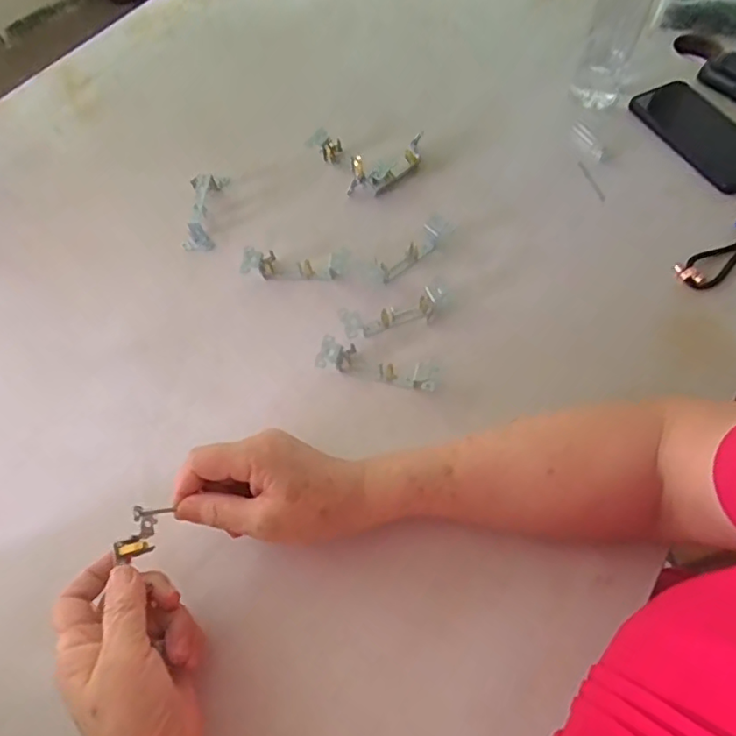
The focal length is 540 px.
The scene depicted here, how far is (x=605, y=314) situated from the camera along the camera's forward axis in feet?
1.67

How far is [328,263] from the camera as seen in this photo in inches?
20.62

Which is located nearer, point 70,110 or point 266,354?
point 266,354

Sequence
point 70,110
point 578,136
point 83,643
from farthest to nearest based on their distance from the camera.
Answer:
point 70,110, point 578,136, point 83,643

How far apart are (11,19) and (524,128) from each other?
243.3cm

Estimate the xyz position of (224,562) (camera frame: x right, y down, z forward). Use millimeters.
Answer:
(-106, 143, 398)

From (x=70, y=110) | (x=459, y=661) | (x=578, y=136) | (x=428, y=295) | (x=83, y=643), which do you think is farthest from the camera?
(x=70, y=110)

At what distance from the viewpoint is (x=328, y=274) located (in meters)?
0.53

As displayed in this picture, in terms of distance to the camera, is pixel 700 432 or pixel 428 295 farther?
pixel 428 295

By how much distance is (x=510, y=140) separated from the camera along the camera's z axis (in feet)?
2.01

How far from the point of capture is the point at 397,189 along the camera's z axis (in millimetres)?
595

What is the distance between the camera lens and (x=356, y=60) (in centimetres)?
72.9

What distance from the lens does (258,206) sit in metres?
0.59

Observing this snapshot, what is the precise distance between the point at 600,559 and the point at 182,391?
0.37 m

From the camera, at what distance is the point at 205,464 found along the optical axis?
36.5 cm

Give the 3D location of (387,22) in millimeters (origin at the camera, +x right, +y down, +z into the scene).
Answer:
(27, -468, 726)

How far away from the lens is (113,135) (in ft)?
2.20

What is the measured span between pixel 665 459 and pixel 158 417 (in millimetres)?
395

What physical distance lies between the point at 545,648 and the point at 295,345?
317mm

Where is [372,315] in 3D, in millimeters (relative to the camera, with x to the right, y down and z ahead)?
(4, -49, 507)

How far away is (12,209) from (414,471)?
552 millimetres

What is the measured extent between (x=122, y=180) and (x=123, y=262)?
129 mm

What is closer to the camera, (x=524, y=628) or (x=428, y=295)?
(x=524, y=628)
